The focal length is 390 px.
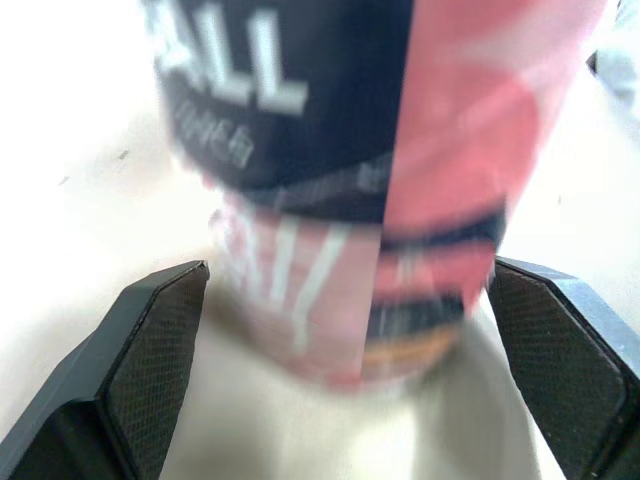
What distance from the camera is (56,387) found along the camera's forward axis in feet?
0.189

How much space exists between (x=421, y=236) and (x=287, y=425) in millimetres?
51

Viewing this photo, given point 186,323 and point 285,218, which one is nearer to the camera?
point 285,218

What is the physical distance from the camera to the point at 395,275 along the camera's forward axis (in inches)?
2.53

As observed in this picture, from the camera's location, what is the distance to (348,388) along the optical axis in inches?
3.48

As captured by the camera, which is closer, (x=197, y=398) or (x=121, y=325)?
(x=121, y=325)

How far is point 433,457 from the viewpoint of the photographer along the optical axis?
8.3cm

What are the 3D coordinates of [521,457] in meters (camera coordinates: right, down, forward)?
(0.043, 0.047, 0.084)

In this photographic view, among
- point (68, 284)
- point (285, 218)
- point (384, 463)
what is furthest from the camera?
point (68, 284)

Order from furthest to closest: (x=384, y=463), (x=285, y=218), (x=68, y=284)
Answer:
(x=68, y=284) → (x=384, y=463) → (x=285, y=218)

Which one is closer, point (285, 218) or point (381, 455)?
point (285, 218)

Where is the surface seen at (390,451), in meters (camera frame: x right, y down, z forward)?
(0.015, 0.045, 0.082)

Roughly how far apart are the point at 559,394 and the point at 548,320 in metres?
0.013

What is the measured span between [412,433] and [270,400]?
0.032m

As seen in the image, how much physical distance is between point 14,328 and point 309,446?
0.251 ft

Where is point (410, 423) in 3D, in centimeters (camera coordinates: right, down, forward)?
(2.0, 4.0, 8.6)

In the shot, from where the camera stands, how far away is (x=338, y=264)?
0.201 feet

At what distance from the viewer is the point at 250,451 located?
0.265ft

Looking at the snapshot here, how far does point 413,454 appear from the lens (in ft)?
0.271

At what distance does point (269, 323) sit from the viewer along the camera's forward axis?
0.083 meters

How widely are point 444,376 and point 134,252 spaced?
88 millimetres

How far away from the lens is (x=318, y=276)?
6.4 cm
